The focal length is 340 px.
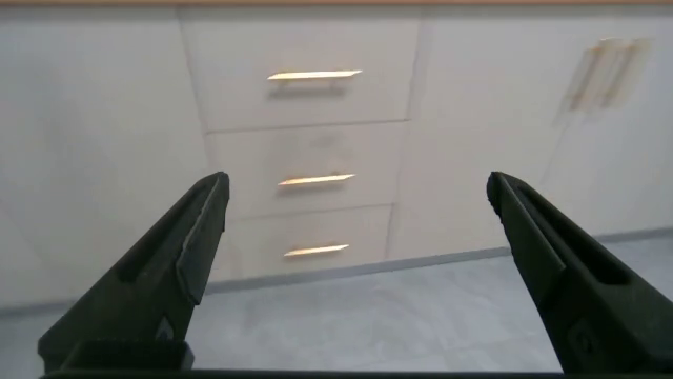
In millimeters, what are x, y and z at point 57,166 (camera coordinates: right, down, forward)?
(-518, -41, 639)

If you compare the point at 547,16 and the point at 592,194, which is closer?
the point at 547,16

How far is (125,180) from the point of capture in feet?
2.235

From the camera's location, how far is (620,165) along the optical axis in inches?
36.43

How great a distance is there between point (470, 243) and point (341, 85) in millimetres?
652

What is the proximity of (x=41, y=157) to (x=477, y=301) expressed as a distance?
1.090 metres

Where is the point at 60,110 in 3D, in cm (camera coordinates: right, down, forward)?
(-46.2, -13.2, 57.7)

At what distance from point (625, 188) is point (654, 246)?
1.381 feet

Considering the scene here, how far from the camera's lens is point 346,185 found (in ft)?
2.596

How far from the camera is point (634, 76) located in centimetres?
74.2

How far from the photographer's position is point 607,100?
774 mm

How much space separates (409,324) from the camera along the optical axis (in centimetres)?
93.1

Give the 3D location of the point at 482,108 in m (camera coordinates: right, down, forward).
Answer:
(0.309, -0.168, 0.727)

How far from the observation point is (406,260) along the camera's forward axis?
1050 mm

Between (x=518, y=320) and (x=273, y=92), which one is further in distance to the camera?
(x=518, y=320)

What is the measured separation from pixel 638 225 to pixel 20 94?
64.95 inches

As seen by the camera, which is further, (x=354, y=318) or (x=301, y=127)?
(x=354, y=318)

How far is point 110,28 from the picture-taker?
51.4 cm

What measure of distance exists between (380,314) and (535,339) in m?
0.412

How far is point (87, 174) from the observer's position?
25.90 inches

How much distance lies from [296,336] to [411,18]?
0.767m
